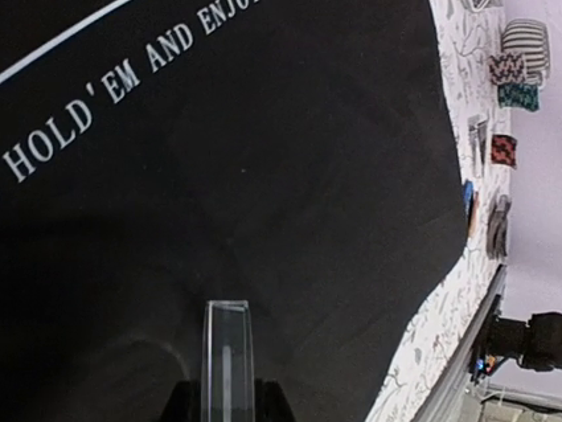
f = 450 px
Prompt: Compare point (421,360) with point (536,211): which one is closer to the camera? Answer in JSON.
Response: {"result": "point (421,360)"}

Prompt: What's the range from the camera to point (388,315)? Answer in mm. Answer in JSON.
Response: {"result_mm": 260}

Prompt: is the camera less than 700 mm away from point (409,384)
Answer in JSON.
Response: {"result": true}

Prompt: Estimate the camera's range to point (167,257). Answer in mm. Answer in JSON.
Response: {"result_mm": 117}

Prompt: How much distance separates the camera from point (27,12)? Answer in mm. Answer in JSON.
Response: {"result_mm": 76}

